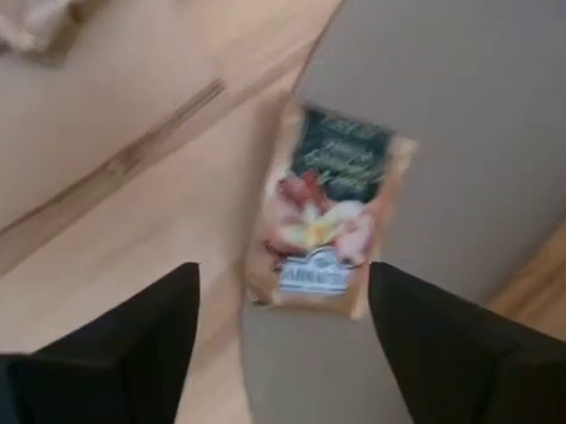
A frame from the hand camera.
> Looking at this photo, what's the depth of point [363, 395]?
7.0 inches
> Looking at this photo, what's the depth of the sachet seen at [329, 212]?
5.3 inches
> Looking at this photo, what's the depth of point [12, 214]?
3.9 inches
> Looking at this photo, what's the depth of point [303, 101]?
5.2 inches
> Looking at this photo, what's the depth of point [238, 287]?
5.4 inches
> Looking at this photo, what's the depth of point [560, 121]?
8.0 inches
